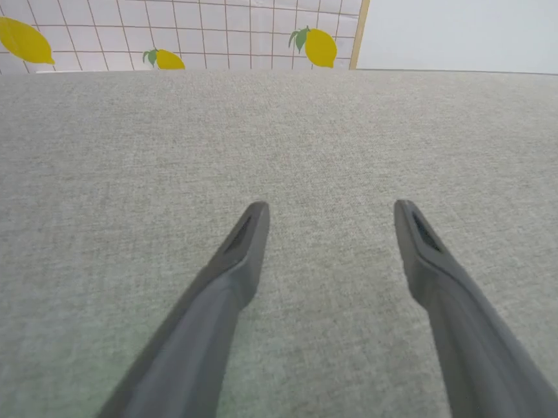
is the surface at <106, 362> closer than 7 inches to the camera
Yes or no?
=> yes
More than 7 inches between the camera and the surface at <542, 315>? Yes or no?
=> no
Depth estimate for the surface at <536, 173>, please. [inches] A rough figure will do.
=> 6
What distance separates the surface at <62, 47> from the camera? [inches] A rough figure will do.
=> 23
